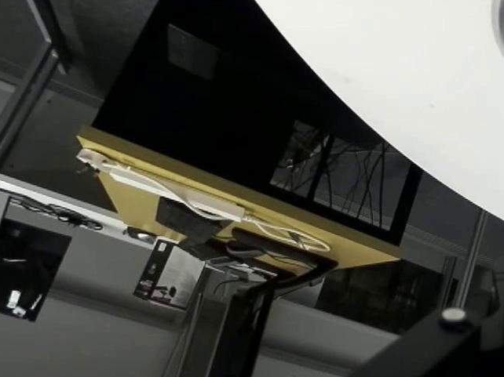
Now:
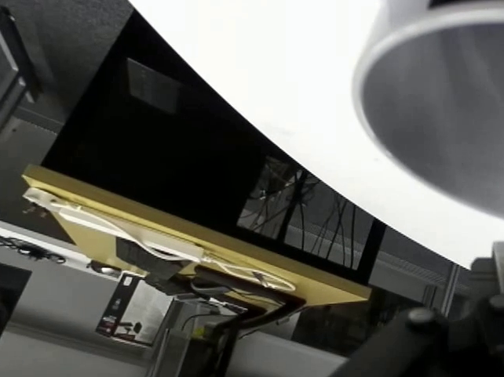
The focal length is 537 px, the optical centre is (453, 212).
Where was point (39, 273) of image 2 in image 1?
[78, 239]
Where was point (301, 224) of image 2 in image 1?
[327, 194]
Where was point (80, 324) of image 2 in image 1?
[116, 290]
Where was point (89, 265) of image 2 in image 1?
[126, 231]
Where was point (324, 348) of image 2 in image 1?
[346, 316]
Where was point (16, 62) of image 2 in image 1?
[49, 33]
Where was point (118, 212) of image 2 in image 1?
[166, 173]
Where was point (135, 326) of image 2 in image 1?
[170, 290]
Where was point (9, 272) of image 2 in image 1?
[50, 237]
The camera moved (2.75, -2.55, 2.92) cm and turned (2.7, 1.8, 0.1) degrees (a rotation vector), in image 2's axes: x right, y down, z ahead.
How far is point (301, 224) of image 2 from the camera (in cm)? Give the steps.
Same point in image 1: (327, 194)
Lens distortion: small
Corrected for the turn = (327, 194) rotated by (-2.7, -1.8, -0.1) degrees = (309, 220)
Disparity in x = 309 - 301 = 8 px, too small to triangulate
Depth by eye: about 256.5 cm
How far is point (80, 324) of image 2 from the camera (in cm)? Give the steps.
Same point in image 1: (116, 290)
Lens distortion: small
Corrected for the turn = (116, 290) rotated by (-2.7, -1.8, -0.1) degrees = (89, 319)
Disparity in x = 89 - 80 = 9 px, too small to triangulate
Depth by eye: about 307.9 cm
